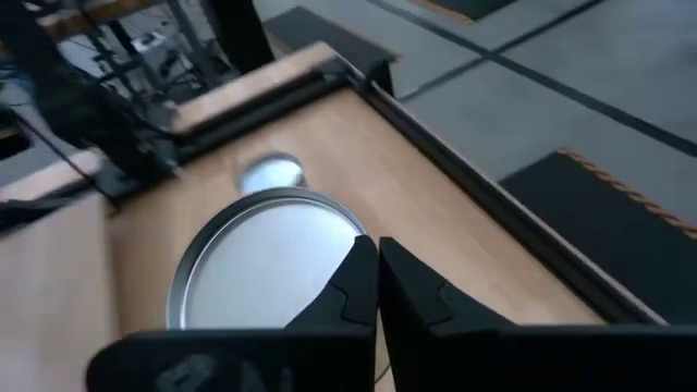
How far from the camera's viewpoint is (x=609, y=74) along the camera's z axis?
5.734 feet

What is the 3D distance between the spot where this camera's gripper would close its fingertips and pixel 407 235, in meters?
0.28

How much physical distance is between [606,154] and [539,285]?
4.727ft

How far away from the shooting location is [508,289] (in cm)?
32.2

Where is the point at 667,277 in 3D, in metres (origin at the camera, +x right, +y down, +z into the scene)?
(0.938, 0.246, 1.027)

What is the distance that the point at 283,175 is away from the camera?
1.134 feet

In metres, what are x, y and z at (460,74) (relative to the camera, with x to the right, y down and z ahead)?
(0.638, -0.686, 2.016)

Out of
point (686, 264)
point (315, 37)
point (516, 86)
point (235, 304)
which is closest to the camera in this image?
point (235, 304)

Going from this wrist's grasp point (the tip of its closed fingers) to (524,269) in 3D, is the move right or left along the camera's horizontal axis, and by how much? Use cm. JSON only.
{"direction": "right", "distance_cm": 15.5}

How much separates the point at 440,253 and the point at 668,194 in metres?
1.39

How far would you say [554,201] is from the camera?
1.28 m

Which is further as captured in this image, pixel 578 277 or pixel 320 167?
pixel 320 167

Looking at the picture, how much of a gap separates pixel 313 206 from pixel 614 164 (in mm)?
1654

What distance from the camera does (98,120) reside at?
0.45 metres

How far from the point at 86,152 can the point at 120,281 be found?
13.32 inches

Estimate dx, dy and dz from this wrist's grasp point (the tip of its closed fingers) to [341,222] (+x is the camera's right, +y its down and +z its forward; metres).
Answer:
(-0.013, -0.008, 0.018)

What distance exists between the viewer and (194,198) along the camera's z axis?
498 mm

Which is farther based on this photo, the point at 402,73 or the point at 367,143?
the point at 402,73

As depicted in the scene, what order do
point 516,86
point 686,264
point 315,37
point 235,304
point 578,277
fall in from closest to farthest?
point 235,304, point 578,277, point 686,264, point 516,86, point 315,37

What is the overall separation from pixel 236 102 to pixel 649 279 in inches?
48.63

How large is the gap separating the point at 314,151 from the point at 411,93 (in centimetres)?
163.5

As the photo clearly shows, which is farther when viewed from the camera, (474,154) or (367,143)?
(474,154)

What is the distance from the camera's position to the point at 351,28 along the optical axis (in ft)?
8.77

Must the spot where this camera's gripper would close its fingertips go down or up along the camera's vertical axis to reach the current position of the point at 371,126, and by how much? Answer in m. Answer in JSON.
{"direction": "up", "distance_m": 0.116}

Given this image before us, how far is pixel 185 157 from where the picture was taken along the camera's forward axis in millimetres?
545

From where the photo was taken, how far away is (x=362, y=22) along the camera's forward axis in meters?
2.71

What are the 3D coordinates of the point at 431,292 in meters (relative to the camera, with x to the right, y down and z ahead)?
(0.016, 0.019, 0.070)
